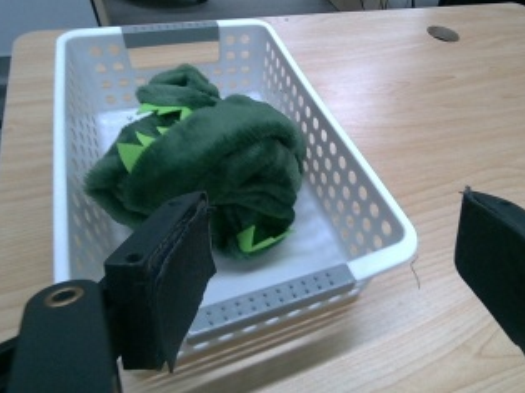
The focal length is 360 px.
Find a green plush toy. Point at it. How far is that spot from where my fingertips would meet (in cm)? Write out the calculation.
Where the fingertips would meet: at (327, 217), depth ≈ 11.4 cm
Green plush toy: at (212, 145), depth ≈ 18.9 cm
Forward = object depth - fingertip depth = 18.9 - 11.4 = 7.5 cm
Right of the fingertips ≈ -5.4 cm
Down from the fingertips ≈ -3.2 cm
Straight-line distance = √(forward² + right² + down²) = √(7.5² + (-5.4)² + (-3.2)²) = 9.8 cm
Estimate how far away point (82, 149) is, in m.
0.240
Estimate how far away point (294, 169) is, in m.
0.237
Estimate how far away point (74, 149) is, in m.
0.222
